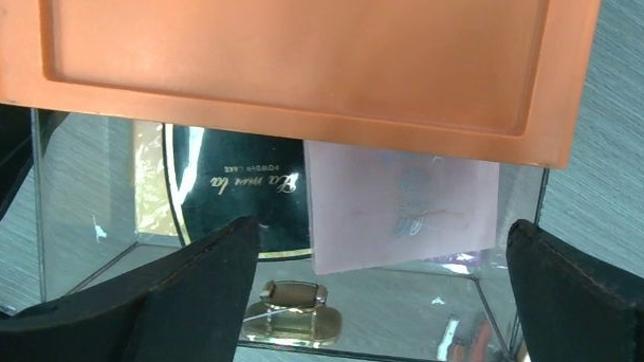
Measuring horizontal pixel position from the image's left edge, is the flat pink palette at (403,210) farther from that edge than the orange lid at (284,19)? Answer: Yes.
Suppose something hits the gold handle at (290,311) on the side next to the flat pink palette at (403,210). Does the gold handle at (290,311) move left or right in the image? Answer: Left.
